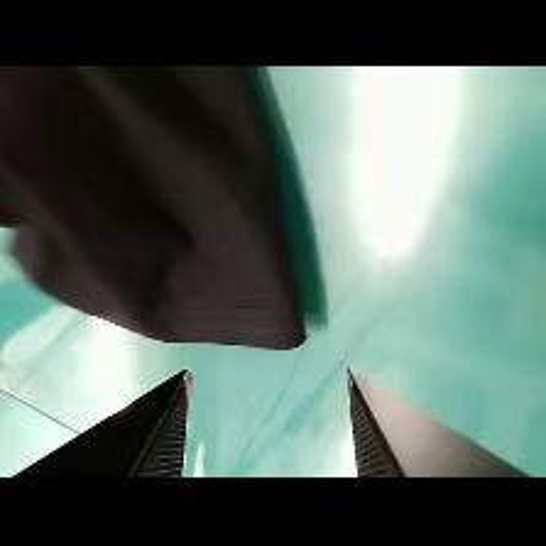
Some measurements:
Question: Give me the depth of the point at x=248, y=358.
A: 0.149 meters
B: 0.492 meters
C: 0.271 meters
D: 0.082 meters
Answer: C

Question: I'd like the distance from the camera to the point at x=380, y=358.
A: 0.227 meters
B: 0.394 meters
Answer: A

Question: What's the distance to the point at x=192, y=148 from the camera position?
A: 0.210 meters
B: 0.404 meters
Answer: A

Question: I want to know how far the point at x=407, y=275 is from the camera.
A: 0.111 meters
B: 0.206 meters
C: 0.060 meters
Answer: B

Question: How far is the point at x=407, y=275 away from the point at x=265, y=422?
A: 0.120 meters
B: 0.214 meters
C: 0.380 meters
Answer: A

